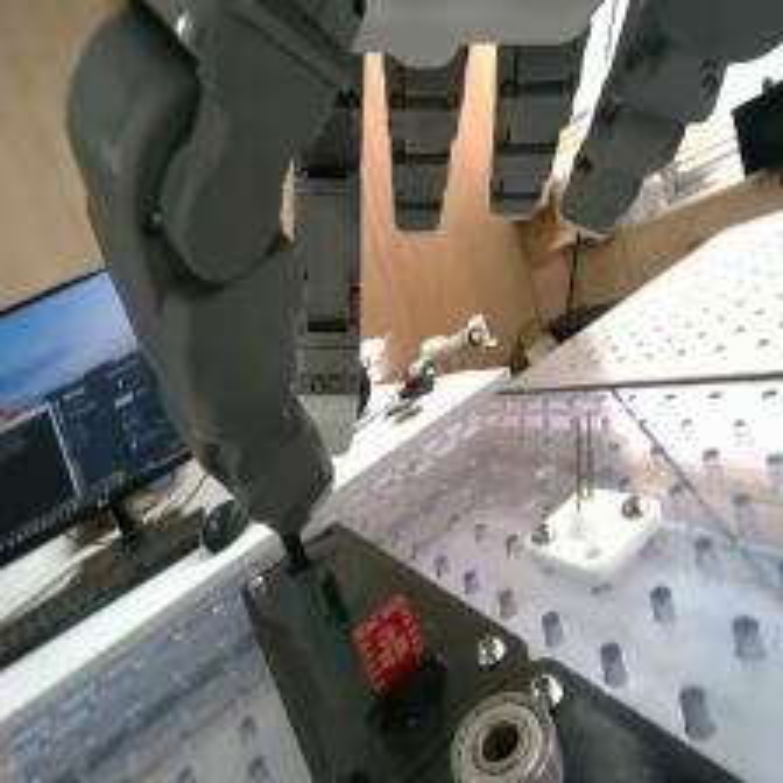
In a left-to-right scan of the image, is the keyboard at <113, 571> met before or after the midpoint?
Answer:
before
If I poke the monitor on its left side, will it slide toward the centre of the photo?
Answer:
yes
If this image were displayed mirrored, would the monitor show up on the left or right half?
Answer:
right
